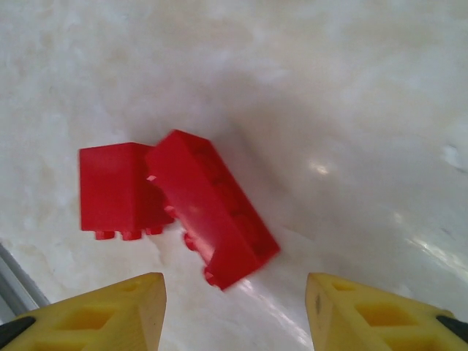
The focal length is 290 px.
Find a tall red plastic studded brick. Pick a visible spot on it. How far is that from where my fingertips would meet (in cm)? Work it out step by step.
Where the fingertips would meet: at (236, 287), depth ≈ 9.3 cm
Tall red plastic studded brick: at (235, 244), depth ≈ 10.4 cm
Ahead = object depth - fingertip depth = 10.4 - 9.3 = 1.1 cm
Right of the fingertips ≈ 0.0 cm
Down from the fingertips ≈ -1.2 cm
Total distance = √(ahead² + right² + down²) = √(1.1² + 0.0² + (-1.2)²) = 1.6 cm
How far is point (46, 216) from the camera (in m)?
0.185
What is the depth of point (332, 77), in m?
0.124
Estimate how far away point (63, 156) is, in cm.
18.1
